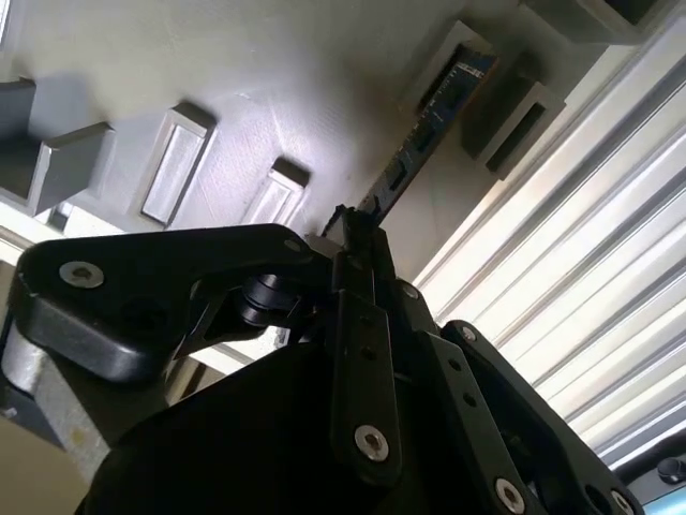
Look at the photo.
- Which of these is closer to the viewer: the spot at pixel x=599, y=319 or the spot at pixel x=92, y=333?
- The spot at pixel x=92, y=333
- What's the distance to the spot at pixel x=136, y=320 from the camera position (inches)?
- 2.7 inches
- Tell me the distance between the camera and the spot at pixel x=546, y=120. Measure in inches.
- 6.2 inches
- So how far is the spot at pixel x=92, y=333 from the spot at pixel x=136, y=320 (inches)?
- 0.3 inches
- How much is the distance from the spot at pixel x=546, y=120 to the spot at pixel x=587, y=350 (inches)?
- 5.9 inches
- Checking: how far is the spot at pixel x=239, y=103 from my camera right now (inches)?
- 7.0 inches
- what depth is the spot at pixel x=548, y=347 at
Measure in inches.
- 9.6 inches
- How far is the spot at pixel x=587, y=350 from where the picture was taken (inches)?
- 9.6 inches
